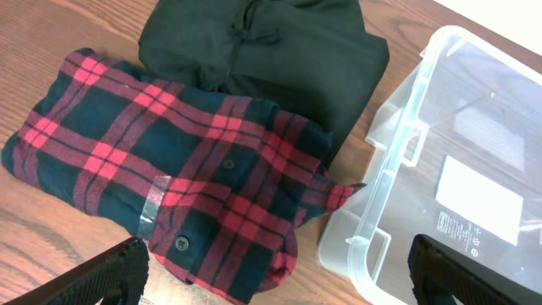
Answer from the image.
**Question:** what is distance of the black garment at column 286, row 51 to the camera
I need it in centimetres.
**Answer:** 32.6

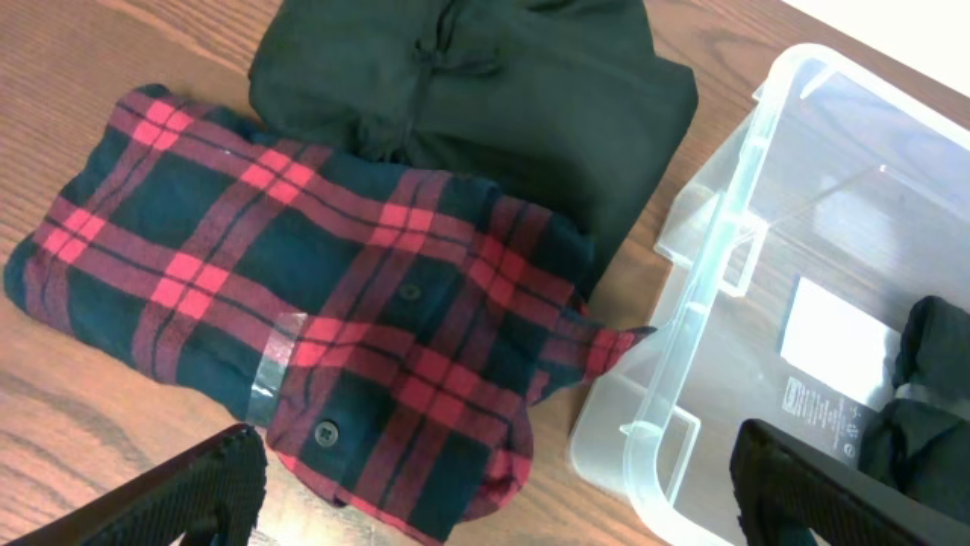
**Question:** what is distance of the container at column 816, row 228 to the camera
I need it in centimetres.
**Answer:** 36.6

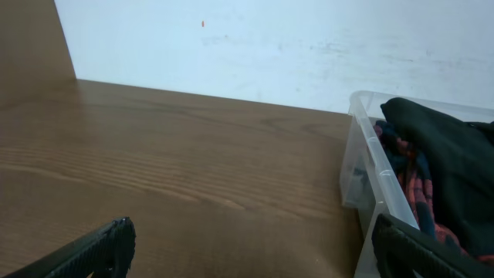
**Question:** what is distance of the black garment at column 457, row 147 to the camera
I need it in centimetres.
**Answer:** 21.3

